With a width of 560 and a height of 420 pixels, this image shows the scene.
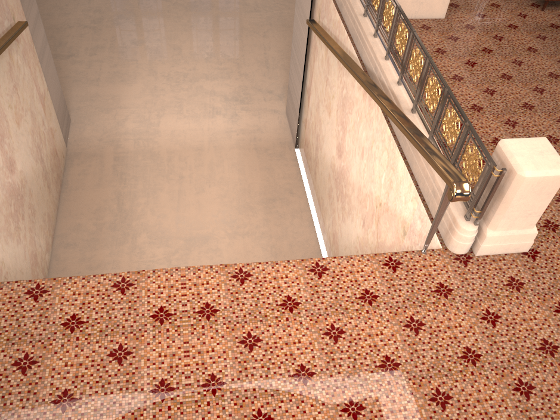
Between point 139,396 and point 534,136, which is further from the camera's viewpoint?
point 534,136

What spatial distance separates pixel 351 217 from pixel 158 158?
4.04 meters

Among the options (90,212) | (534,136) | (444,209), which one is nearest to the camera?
(444,209)

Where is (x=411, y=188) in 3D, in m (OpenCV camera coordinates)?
(1.15, -0.18, 4.63)

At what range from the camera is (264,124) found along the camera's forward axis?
9.96m

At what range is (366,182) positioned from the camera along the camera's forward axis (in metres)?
5.85

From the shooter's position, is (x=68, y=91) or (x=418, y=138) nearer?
(x=418, y=138)

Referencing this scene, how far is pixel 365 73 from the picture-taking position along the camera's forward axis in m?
5.35

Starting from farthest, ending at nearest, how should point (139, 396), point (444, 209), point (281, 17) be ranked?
point (281, 17), point (444, 209), point (139, 396)

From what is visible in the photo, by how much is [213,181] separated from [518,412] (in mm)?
6435

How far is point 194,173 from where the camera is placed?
350 inches

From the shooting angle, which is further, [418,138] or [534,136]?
[534,136]

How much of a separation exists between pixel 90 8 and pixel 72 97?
348 cm

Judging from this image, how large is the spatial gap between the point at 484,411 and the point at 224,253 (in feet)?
16.7

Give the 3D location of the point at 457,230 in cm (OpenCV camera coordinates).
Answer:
(133, 16, 393)

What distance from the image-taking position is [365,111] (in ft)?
19.0

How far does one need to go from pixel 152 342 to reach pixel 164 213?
505cm

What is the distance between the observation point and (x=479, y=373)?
3.32 meters

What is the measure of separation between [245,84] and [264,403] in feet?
28.2

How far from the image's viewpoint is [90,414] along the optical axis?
2.97 meters

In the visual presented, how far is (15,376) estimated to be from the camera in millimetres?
3106

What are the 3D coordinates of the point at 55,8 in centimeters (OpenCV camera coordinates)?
(-507, -451, 1241)

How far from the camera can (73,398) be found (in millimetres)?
3031
